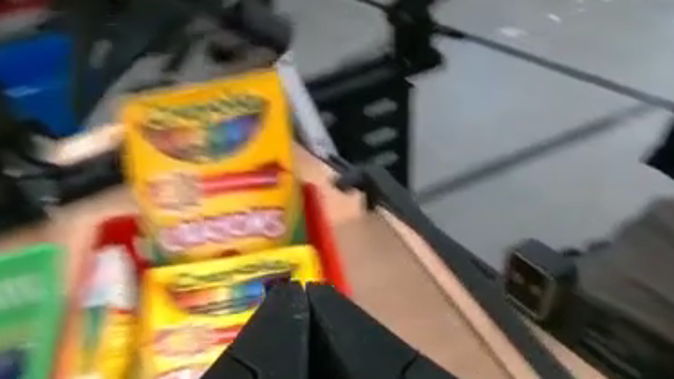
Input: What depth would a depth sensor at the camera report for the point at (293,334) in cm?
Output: 8
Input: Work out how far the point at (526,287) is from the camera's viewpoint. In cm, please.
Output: 46
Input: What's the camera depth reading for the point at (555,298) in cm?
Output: 44
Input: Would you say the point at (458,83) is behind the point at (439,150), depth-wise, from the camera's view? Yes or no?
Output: yes
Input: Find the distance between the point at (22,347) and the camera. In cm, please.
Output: 27
